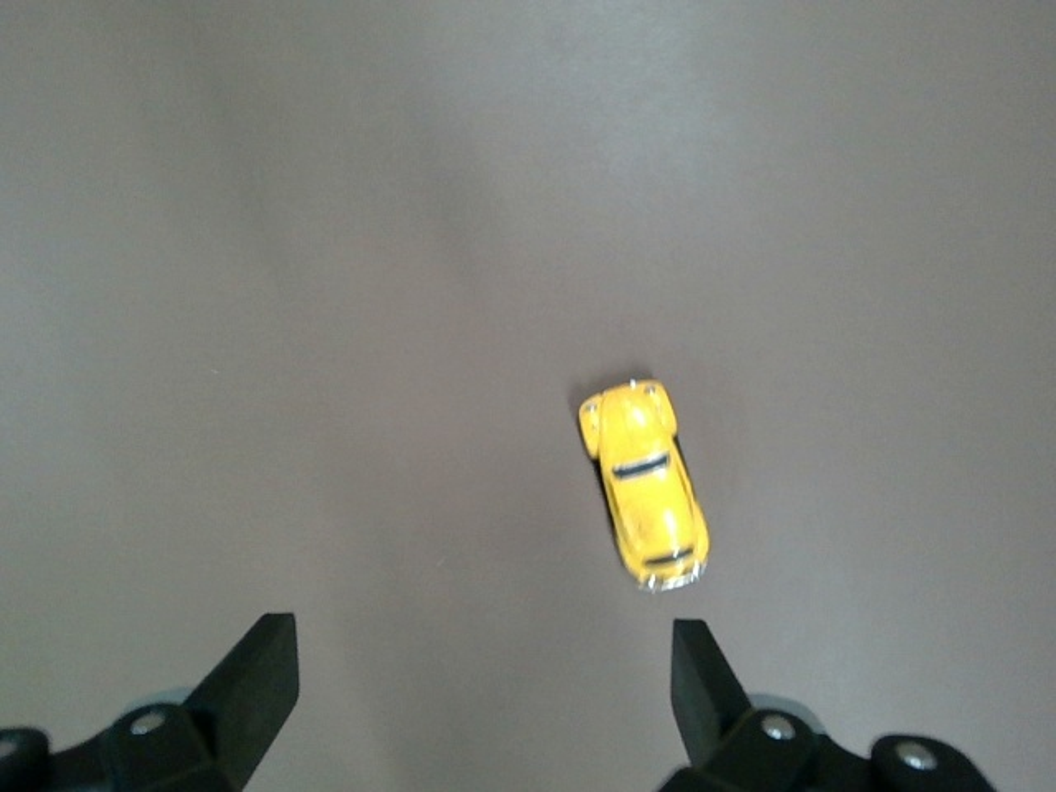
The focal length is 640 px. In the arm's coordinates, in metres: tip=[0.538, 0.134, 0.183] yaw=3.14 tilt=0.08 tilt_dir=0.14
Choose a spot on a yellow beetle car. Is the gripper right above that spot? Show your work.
Yellow beetle car: pixel (629, 424)
Spot straight below the gripper: (536, 462)
Gap right in the picture ~ 0.048 m
Gap up in the picture ~ 0.027 m
Picture right, in the arm's axes = (cos(yaw), sin(yaw)) = (cos(3.14), sin(3.14)) = (-1.000, 0.002)
Picture up, in the arm's axes = (-sin(yaw), cos(yaw)) = (-0.002, -1.000)
Move = gap right * picture right + gap up * picture up = 0.048 * (-1.000, 0.002) + 0.027 * (-0.002, -1.000) = (-0.048, -0.027) m
New position = tip + move = (0.538, 0.134) + (-0.048, -0.027) = (0.490, 0.107) m
Distance to move = sqrt((-0.048)**2 + (-0.027)**2) = 0.055 m
Lined up (within 0.02 m)? 0.055 >= 0.02, so no
